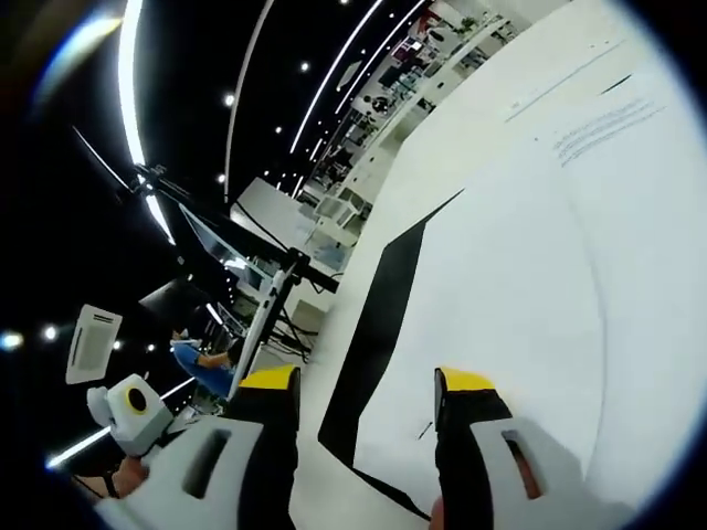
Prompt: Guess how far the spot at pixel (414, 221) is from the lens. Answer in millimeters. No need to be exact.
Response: 348 mm

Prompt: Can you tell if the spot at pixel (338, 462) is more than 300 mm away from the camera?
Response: Nope

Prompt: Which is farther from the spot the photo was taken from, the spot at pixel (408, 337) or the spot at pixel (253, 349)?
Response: The spot at pixel (253, 349)

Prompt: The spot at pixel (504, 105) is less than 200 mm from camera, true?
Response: Nope

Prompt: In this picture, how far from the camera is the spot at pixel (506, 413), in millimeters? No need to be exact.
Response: 61 mm

